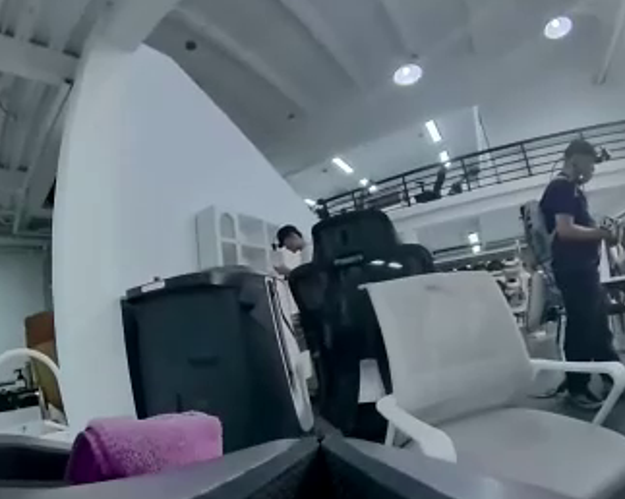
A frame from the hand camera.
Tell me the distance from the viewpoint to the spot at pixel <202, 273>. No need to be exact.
The camera is 1014 millimetres from the spot at pixel <202, 273>.
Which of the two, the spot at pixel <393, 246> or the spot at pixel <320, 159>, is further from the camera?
The spot at pixel <320, 159> is the farther one.
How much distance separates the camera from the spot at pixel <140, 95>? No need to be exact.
Roughly 2344 millimetres.
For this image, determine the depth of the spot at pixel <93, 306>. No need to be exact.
Roughly 991 millimetres.
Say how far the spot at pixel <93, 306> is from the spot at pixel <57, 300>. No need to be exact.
Looks like 159 millimetres.
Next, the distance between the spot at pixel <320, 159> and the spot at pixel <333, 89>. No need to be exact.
Estimated: 1591 millimetres.
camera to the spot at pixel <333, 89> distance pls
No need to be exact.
Around 5821 millimetres.
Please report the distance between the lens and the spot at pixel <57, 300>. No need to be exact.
Its depth is about 937 millimetres.
